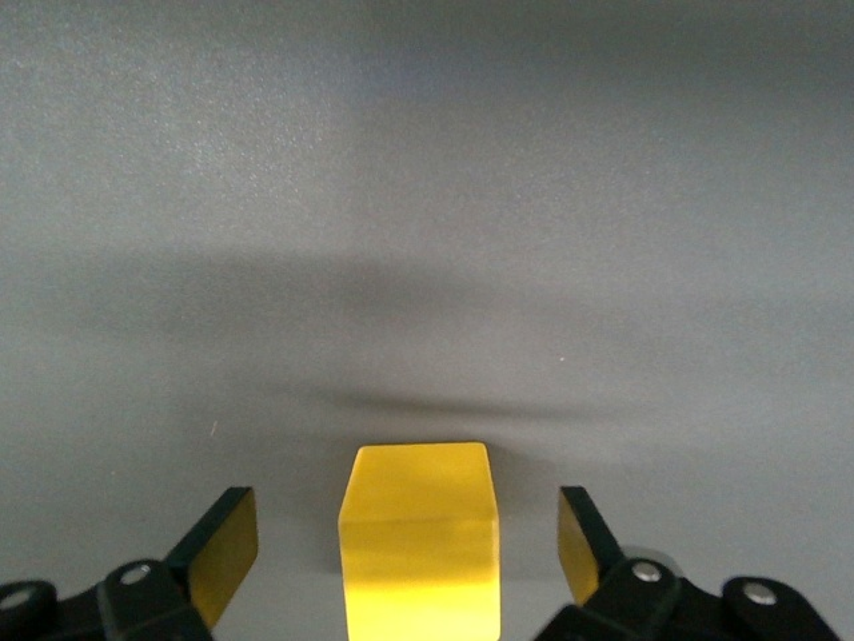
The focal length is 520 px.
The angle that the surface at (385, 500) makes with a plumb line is 0°.
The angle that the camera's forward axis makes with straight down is 12°.
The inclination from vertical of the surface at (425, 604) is 87°.
